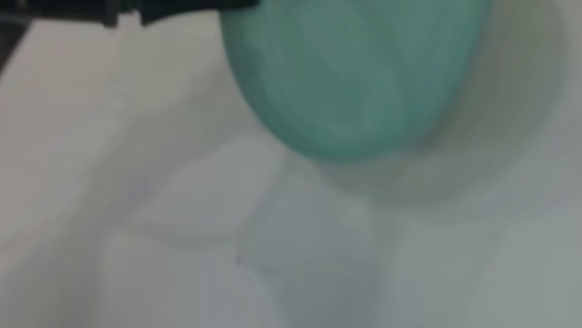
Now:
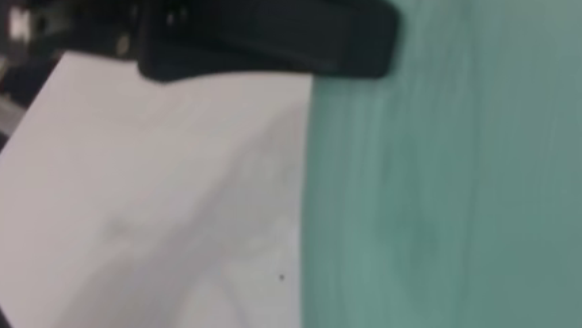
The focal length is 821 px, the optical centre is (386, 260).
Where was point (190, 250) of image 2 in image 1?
[145, 254]
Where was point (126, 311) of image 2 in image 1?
[88, 313]
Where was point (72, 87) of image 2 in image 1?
out of view
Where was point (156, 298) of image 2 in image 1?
[117, 298]
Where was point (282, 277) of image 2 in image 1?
[238, 262]
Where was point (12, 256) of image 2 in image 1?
out of view
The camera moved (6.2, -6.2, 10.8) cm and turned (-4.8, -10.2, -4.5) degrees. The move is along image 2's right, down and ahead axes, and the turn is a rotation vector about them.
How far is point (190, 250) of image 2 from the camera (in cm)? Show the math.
In image 1: (145, 254)
Lens distortion: small
Without the rotation = (145, 254) rotated by (4.8, 10.2, 4.5) degrees = (300, 174)
Parallax in x = 300 - 190 = 110 px
Pixels from centre = 300 - 386 = -86 px
Depth = (focal length × move right - pixels from centre × move ahead) / parallax = (821 × 6.2 - (-86) × 10.8) / 110 = (5090.2 - (-928.8)) / 110 = 6019 / 110 = 54.7 cm
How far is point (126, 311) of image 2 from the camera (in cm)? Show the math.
In image 1: (88, 313)
Lens distortion: small
Without the rotation = (88, 313) rotated by (4.8, 10.2, 4.5) degrees = (245, 226)
Parallax in x = 245 - 126 = 119 px
Pixels from centre = 245 - 386 = -141 px
Depth = (focal length × move right - pixels from centre × move ahead) / parallax = (821 × 6.2 - (-141) × 10.8) / 119 = (5090.2 - (-1522.8)) / 119 = 6613 / 119 = 55.6 cm
